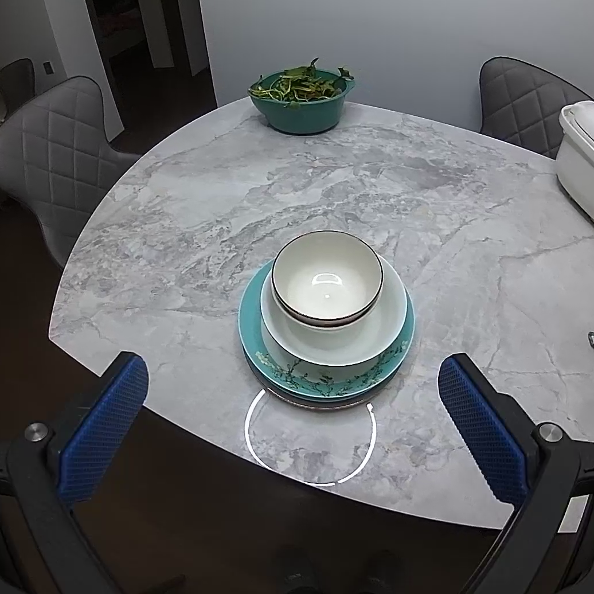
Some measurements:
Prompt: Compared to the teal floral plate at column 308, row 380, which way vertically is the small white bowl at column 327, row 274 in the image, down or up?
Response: Up.

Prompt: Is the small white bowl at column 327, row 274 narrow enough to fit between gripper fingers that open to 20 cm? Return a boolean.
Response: True

